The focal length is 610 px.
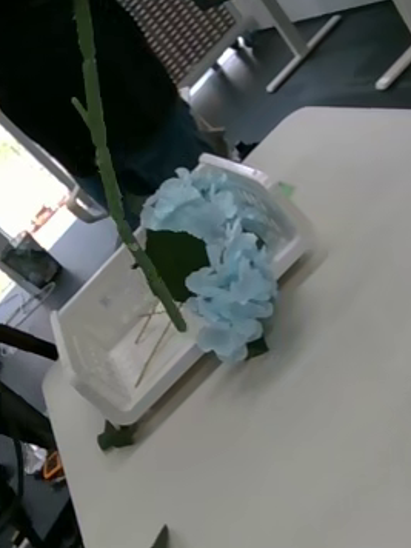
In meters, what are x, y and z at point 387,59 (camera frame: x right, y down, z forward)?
(0.835, -0.981, 2.927)

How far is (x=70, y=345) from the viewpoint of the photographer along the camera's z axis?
0.87 m

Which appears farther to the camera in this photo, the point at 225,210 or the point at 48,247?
the point at 48,247

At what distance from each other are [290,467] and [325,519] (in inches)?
3.01

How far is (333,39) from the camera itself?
357.9 cm

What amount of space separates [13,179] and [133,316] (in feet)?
12.54

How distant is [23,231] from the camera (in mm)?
4517

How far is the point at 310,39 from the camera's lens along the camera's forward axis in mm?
3777

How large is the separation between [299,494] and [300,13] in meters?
4.02

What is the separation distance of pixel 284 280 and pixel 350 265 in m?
0.11

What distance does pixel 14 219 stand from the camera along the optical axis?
464.1 centimetres

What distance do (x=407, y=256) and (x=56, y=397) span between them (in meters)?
0.67

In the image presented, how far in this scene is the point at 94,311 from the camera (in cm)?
100.0

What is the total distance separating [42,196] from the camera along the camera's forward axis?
463.6 cm

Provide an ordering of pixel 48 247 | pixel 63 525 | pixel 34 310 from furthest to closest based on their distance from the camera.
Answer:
pixel 48 247
pixel 34 310
pixel 63 525

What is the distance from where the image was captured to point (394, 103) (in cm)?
259.8

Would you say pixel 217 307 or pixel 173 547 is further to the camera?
pixel 217 307

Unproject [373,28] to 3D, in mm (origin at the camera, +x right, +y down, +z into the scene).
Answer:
(865, -1260, 3301)

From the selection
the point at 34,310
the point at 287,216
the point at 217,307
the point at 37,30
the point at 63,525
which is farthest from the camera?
the point at 34,310

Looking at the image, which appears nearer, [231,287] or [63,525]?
[231,287]

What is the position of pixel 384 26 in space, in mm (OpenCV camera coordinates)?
(898, -1236, 3219)

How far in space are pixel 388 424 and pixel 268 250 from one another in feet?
1.28

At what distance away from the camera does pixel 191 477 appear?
2.174 feet
